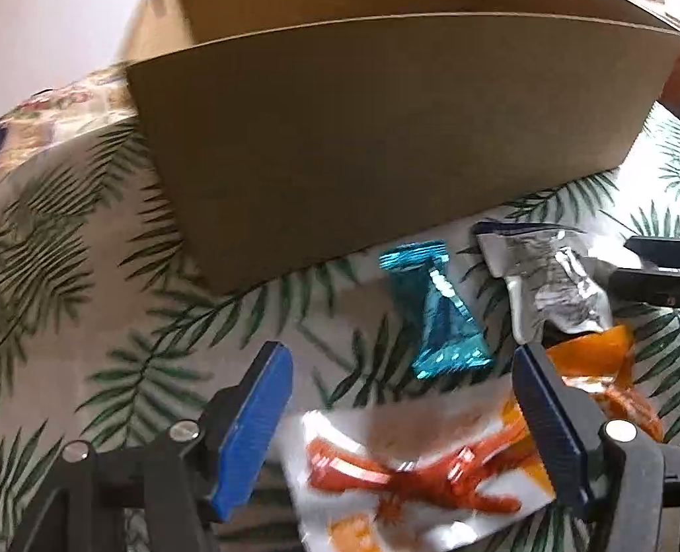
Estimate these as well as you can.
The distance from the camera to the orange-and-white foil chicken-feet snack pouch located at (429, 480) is 126 mm.
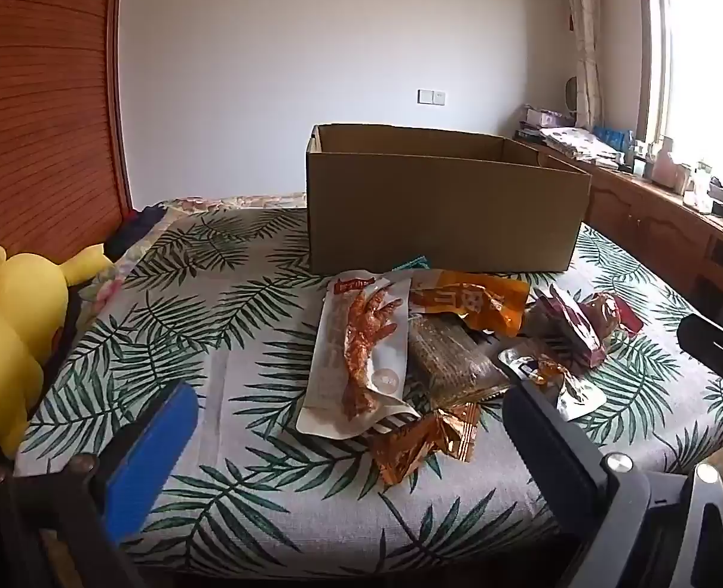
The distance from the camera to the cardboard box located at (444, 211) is 335 mm.
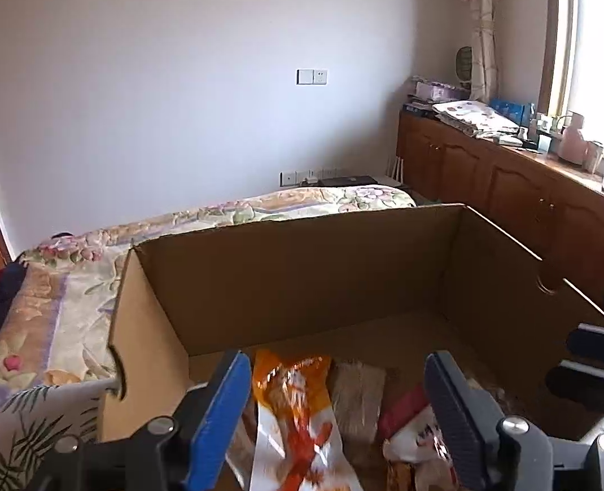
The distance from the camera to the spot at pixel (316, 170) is 2046 mm.
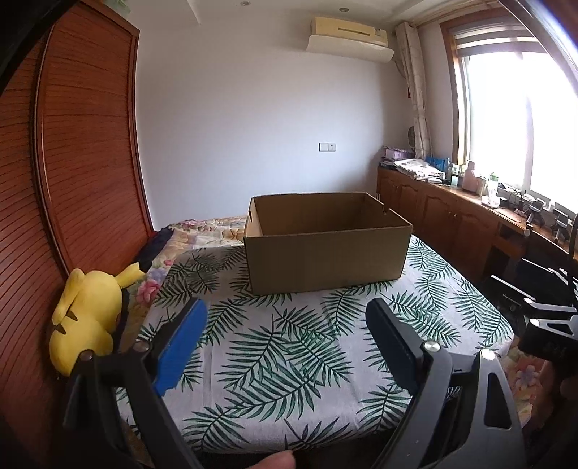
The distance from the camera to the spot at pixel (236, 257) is 521 mm.
